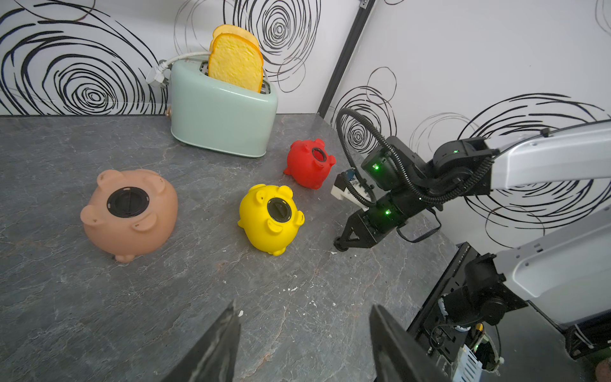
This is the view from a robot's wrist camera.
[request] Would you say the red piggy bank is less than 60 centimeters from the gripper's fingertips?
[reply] Yes.
